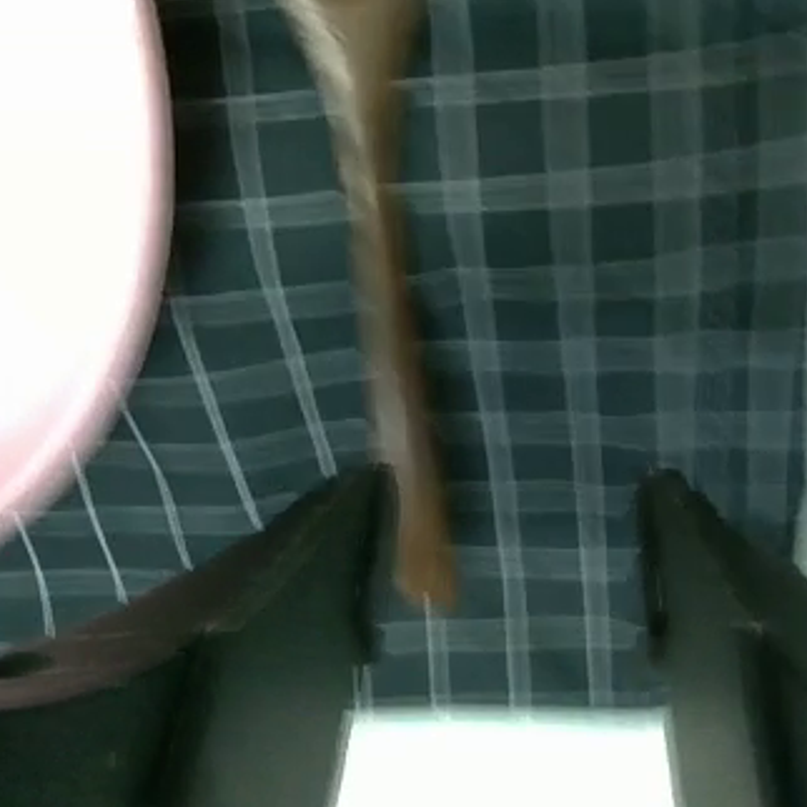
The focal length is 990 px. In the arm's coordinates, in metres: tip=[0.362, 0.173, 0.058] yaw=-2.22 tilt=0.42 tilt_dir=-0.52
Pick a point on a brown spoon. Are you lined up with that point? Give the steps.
Brown spoon: pixel (364, 146)
Spot straight below the gripper: (529, 384)
Gap right in the picture ≈ -0.025 m
Gap up in the picture ≈ 0.045 m
Picture right, in the arm's axes = (cos(yaw), sin(yaw)) = (cos(-2.22), sin(-2.22)) = (-0.605, -0.797)
Picture up, in the arm's axes = (-sin(yaw), cos(yaw)) = (0.797, -0.605)
Move = gap right * picture right + gap up * picture up = -0.025 * (-0.605, -0.797) + 0.045 * (0.797, -0.605) = (0.051, -0.007) m
New position = tip + move = (0.362, 0.173) + (0.051, -0.007) = (0.413, 0.166) m
Length of the move = sqrt(0.051^2 + (-0.007)^2) = 0.051 m
Lined up (within 0.02 m)? 0.051 >= 0.02, so no
